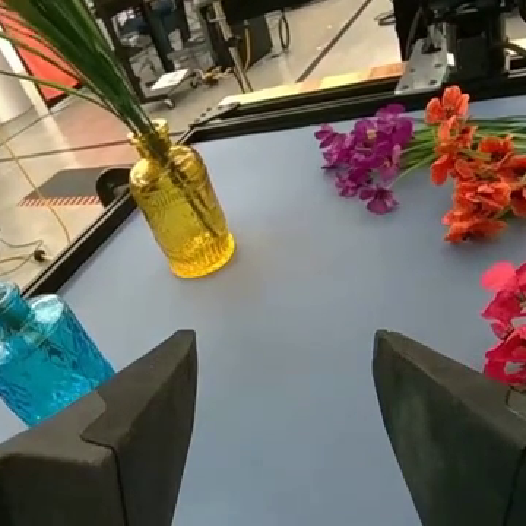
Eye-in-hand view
After a pan to centre the yellow vase that goes twice as far as needed, on which side of centre does the yellow vase end up, left or right? Answer: Right
If this photo were rotated 180 degrees, would the purple sprig end up left of centre? Answer: Yes
If the picture were reflected across its vertical centre line, is the yellow vase then to the left or right of the purple sprig? Answer: Right
